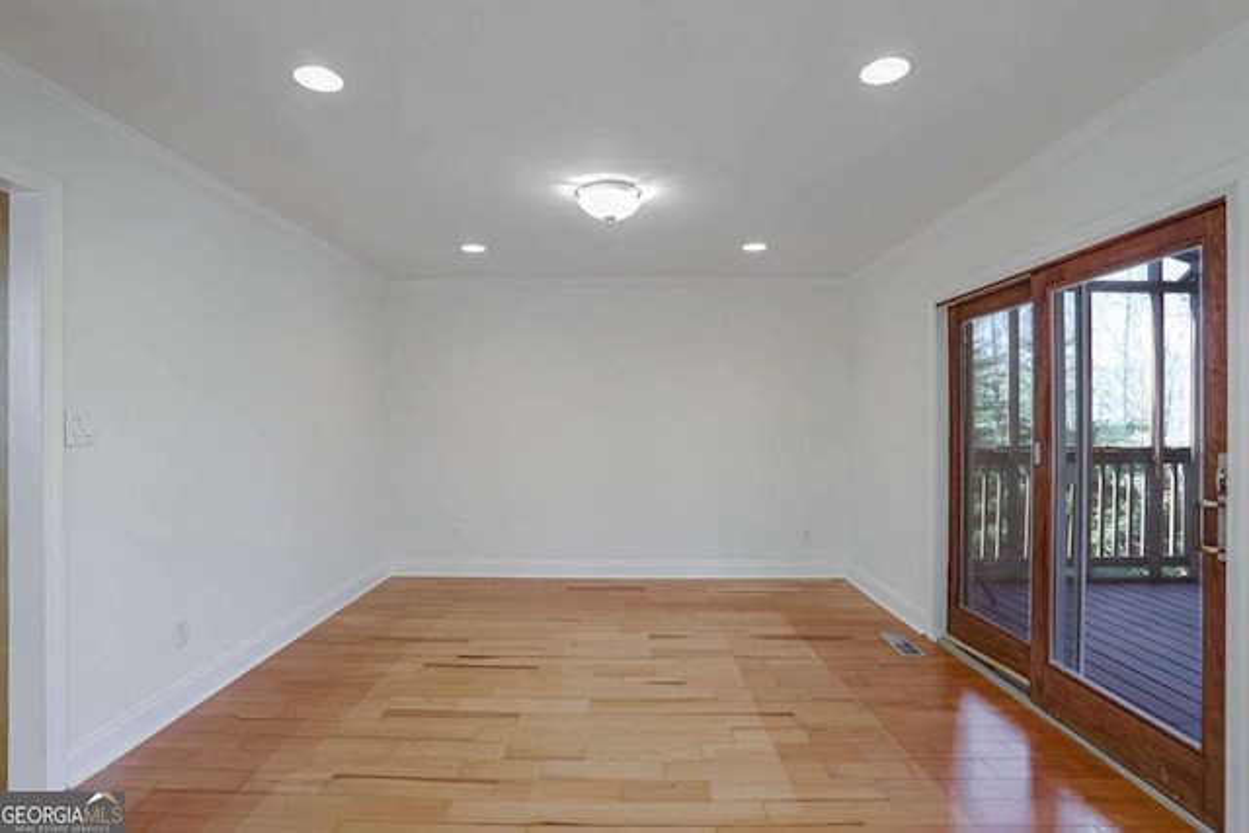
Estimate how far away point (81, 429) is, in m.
2.23
